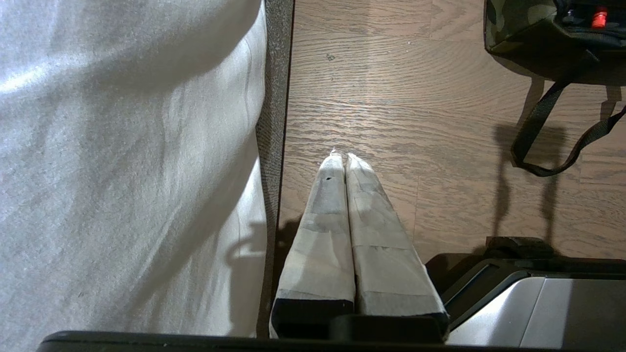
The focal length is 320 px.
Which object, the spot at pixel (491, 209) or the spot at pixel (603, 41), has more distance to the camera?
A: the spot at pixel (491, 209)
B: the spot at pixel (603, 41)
A
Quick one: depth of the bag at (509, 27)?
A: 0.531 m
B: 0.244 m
A
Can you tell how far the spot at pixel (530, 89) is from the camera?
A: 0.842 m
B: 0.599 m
B
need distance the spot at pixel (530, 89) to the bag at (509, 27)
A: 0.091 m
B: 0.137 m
B
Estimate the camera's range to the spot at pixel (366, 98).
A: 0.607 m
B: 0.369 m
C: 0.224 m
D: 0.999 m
A
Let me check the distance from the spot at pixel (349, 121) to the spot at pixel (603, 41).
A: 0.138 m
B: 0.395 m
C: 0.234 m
B
